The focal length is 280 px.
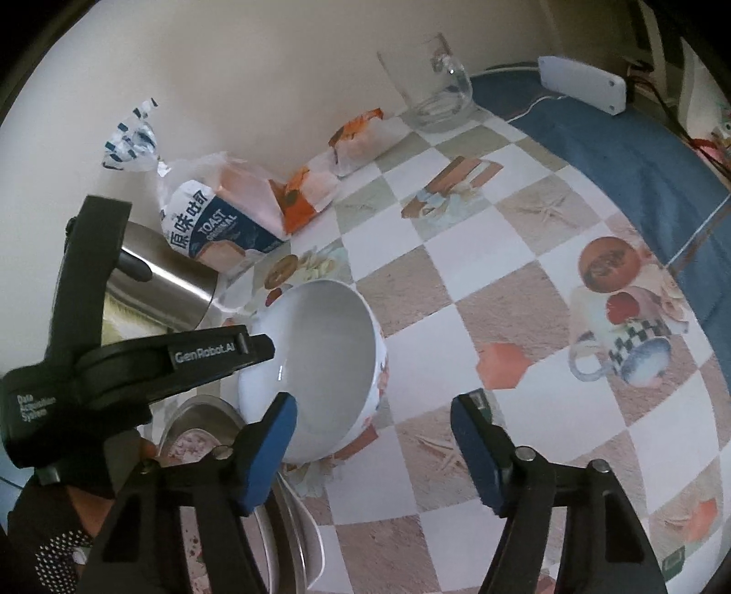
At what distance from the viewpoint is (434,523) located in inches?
5.25

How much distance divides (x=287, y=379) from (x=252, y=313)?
0.138 m

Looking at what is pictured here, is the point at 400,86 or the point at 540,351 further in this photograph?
the point at 400,86

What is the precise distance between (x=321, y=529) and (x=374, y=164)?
0.368 m

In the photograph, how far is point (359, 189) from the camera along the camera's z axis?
0.289 metres

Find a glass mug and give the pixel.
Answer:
[429, 87]

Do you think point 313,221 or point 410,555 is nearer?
point 410,555

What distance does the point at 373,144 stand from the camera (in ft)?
0.928

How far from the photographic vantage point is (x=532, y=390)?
13.7 centimetres

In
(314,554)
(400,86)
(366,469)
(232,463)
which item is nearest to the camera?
(232,463)

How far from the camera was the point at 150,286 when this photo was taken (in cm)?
31.4

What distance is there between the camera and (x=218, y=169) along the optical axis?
24.4 centimetres

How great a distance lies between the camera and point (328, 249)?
271 millimetres

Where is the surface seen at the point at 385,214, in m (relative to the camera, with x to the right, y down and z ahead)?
(0.014, -0.101, 0.250)

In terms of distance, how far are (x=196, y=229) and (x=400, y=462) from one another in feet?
1.034

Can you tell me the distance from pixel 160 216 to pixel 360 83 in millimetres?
319

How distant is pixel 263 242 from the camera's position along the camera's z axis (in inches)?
12.47

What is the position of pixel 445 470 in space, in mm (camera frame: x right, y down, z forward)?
(44, 88, 145)
